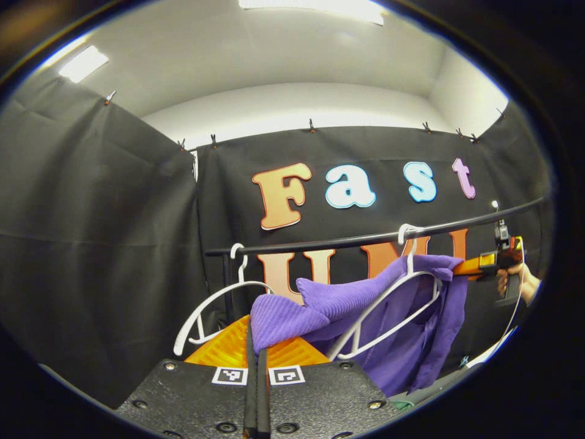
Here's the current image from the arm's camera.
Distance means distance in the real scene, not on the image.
The spot at pixel (210,322) and the spot at pixel (336,136) are 1.234 m apart.
The spot at pixel (125,225) appears at a camera distance of 0.490 m.
The distance between the lens and the spot at pixel (103,191) is 0.412 m.
